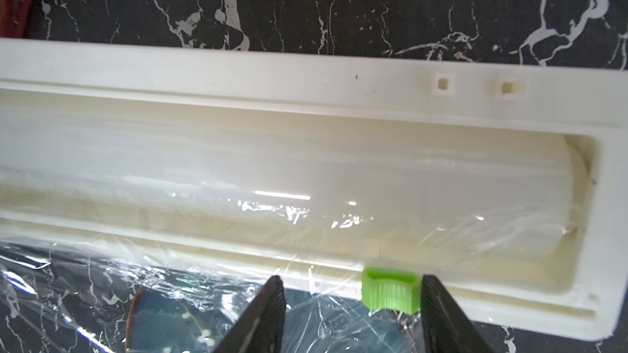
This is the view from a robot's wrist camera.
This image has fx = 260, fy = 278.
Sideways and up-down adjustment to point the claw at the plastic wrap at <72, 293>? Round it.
Left: 24 cm, down: 13 cm
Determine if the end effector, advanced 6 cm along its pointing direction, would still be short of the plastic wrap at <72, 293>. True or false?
True
